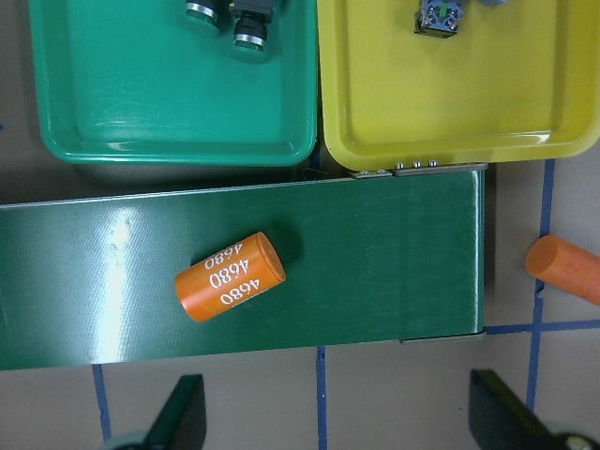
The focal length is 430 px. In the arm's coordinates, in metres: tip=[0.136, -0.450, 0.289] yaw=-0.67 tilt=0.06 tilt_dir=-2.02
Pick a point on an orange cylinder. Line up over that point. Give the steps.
Orange cylinder: pixel (245, 269)
Going straight down, the gripper lands at: (313, 253)
Offset right in the image ≈ -0.057 m
Offset up in the image ≈ -0.004 m
Image right, in the arm's axes = (cos(yaw), sin(yaw)) = (cos(-0.67), sin(-0.67)) = (0.784, -0.621)
Image up, in the arm's axes = (-sin(yaw), cos(yaw)) = (0.621, 0.784)
Move = offset right × image right + offset up × image up = -0.057 × (0.784, -0.621) + (-0.004) × (0.621, 0.784) = (-0.047, 0.032) m
Target = tip + move = (0.136, -0.450) + (-0.047, 0.032) = (0.089, -0.418) m
Distance to move = √((-0.047)² + 0.032²) = 0.057 m
Lined up before moving (within 0.02 m)? 0.057 ≥ 0.02, so no
